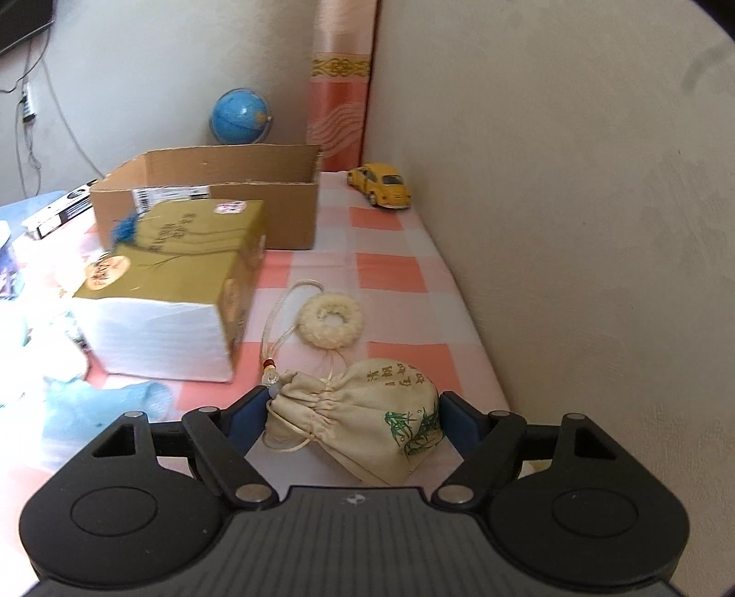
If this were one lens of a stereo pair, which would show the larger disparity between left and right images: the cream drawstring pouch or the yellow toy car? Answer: the cream drawstring pouch
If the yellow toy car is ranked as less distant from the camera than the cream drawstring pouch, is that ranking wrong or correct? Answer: wrong
